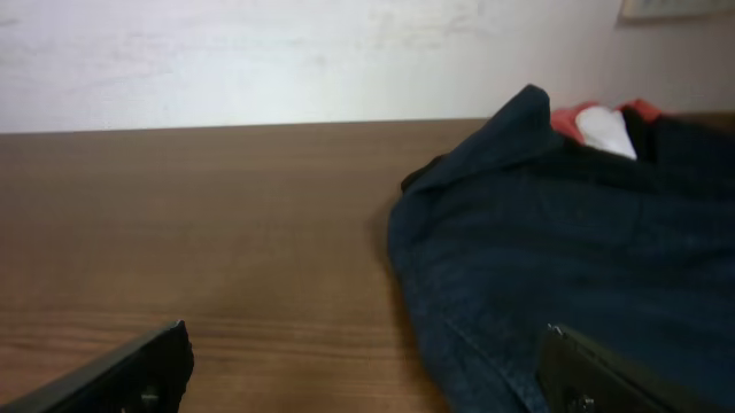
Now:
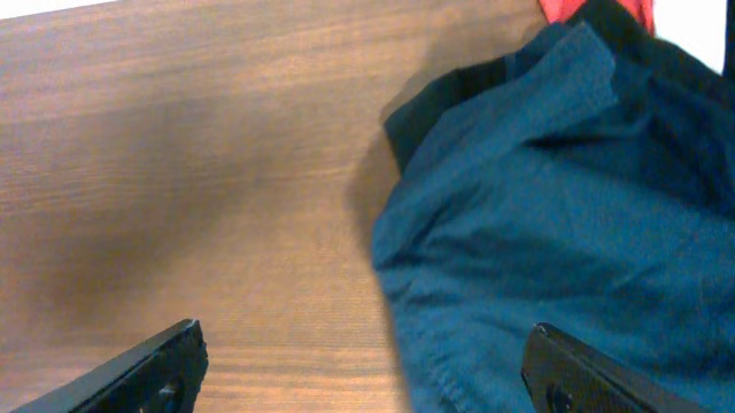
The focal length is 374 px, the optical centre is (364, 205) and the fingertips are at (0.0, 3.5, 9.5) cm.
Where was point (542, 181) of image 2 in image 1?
[521, 187]
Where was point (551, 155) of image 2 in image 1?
[525, 171]
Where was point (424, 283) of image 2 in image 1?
[432, 251]
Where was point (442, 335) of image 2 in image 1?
[448, 286]
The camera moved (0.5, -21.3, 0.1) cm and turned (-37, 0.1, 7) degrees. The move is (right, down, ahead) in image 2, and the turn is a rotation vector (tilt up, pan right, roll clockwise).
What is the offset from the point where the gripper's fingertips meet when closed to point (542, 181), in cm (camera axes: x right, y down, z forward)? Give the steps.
Same point in image 1: (521, 187)
Lens distortion: small
With the camera's turn undone = (521, 187) rotated by (37, -0.1, -7) degrees = (548, -135)
Parallax in y = -135 - 181 = -316 px
Pixels from centre = -135 - 205 = -340 px
Depth = (focal length * move down - pixels from centre * move ahead) / parallax = (374 * (-21.3) - (-340) * 0.1) / (-316) = (-7966.2 - (-34)) / (-316) = -7932.2 / (-316) = 25.1 cm
Right of the camera: about 12.1 cm
Down from the camera: about -1.6 cm
Offset = (right, down, depth) - fingertips = (12.1, -1.6, 25.1) - (0.0, 3.5, 9.5) = (12.1, -5.1, 15.6) cm
Would the fingertips close on that exact spot? no
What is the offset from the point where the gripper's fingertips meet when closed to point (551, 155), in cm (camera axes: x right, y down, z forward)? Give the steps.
Same point in image 1: (525, 171)
Lens distortion: small
With the camera's turn undone = (525, 171) rotated by (37, -0.1, -7) degrees = (558, -165)
Parallax in y = -165 - 155 = -320 px
Pixels from centre = -165 - 205 = -370 px
Depth = (focal length * move down - pixels from centre * move ahead) / parallax = (374 * (-21.3) - (-370) * 0.1) / (-320) = (-7966.2 - (-37)) / (-320) = -7929.2 / (-320) = 24.8 cm
Right of the camera = (x - centre x) * depth / focal length = (551 - 364) * 24.8 / 374 = 12.4 cm
Down from the camera = (y - centre y) * depth / focal length = (155 - 205) * 24.8 / 374 = -3.3 cm
Offset = (right, down, depth) - fingertips = (12.4, -3.3, 24.8) - (0.0, 3.5, 9.5) = (12.4, -6.8, 15.3) cm
Would the fingertips close on that exact spot? no
